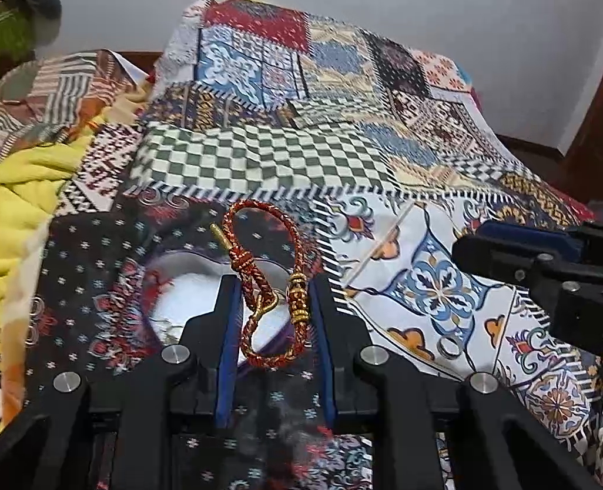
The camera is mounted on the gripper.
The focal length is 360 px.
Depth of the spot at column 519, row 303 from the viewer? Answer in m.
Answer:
approx. 0.305m
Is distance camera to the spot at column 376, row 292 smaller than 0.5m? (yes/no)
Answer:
yes
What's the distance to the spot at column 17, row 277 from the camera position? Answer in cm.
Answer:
approx. 24.7cm
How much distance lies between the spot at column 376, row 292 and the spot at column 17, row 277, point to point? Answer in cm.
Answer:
approx. 31.0cm
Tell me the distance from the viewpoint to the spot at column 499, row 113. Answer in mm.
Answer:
approx. 1772mm
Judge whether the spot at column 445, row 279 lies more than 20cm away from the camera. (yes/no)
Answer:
yes
